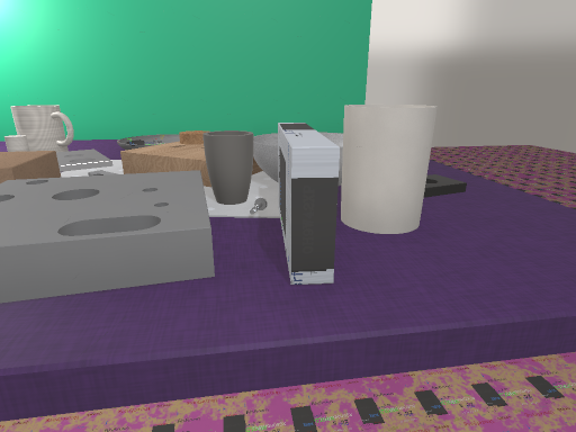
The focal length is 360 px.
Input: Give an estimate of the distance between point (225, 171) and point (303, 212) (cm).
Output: 16.8
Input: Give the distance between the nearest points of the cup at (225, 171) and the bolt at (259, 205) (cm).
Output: 2.2
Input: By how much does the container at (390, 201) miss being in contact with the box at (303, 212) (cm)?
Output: 2.8
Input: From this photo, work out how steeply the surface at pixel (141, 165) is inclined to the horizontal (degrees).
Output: 90
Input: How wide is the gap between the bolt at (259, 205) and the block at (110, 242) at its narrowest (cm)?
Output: 3.9
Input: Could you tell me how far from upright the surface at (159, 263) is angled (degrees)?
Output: 0
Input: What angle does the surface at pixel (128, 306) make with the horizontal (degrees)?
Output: 0
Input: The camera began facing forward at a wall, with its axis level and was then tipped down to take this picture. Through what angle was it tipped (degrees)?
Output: 19
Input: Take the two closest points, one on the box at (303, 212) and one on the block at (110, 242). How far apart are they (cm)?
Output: 4.7
